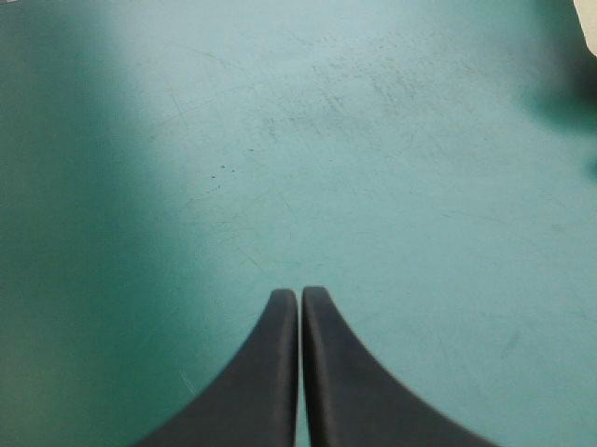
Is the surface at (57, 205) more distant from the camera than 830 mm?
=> No
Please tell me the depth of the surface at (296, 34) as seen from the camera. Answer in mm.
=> ~528 mm
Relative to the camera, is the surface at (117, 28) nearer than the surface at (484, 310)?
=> No
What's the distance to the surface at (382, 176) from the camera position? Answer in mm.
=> ~367 mm
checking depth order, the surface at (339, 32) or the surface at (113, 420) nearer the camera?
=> The surface at (113, 420)
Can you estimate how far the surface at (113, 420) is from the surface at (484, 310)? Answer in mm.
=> ~223 mm
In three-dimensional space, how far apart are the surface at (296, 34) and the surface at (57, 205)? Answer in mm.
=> ~315 mm
